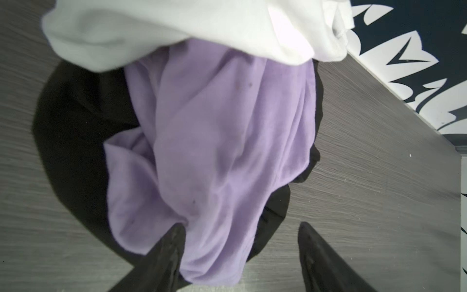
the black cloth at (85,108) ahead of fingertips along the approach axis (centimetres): 4
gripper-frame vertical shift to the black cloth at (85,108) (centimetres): up: 6
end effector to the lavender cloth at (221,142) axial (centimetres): 4
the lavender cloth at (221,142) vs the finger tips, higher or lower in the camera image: higher
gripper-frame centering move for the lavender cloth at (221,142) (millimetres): left: 11, then up: 37
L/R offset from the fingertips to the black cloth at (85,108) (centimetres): left: 10
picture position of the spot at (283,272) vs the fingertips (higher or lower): lower
